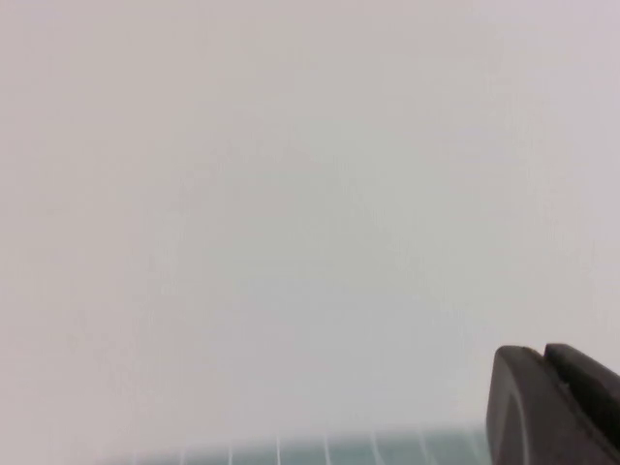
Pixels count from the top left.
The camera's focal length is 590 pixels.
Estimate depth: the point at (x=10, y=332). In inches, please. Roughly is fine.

17

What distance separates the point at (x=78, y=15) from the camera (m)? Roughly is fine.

0.38

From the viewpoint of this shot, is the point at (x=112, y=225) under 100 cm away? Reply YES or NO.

YES.

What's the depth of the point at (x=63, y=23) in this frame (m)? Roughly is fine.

0.38

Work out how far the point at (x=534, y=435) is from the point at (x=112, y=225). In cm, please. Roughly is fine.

38

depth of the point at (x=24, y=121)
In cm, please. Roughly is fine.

40

